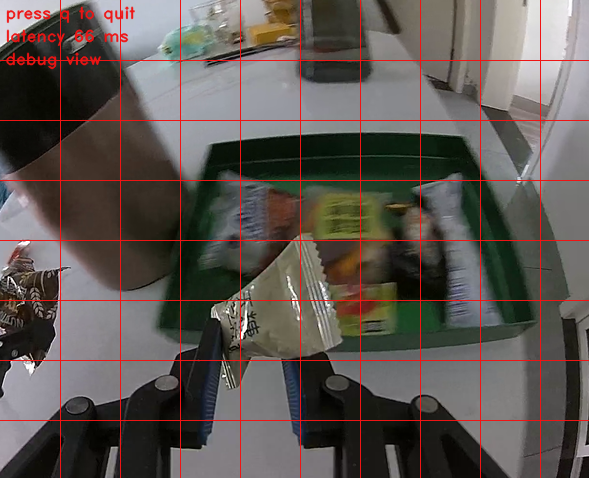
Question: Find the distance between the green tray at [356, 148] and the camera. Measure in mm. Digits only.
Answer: 313

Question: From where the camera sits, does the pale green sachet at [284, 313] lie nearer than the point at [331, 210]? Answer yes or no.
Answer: Yes.

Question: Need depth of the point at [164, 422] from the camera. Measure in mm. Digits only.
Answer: 60

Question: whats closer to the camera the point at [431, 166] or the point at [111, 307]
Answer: point at [111, 307]

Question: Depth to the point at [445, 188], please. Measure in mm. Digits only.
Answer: 251

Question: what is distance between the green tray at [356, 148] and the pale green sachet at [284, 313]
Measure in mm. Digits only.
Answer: 265

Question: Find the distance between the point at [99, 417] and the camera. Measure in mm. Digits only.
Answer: 57

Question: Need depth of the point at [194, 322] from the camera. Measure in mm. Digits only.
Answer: 229

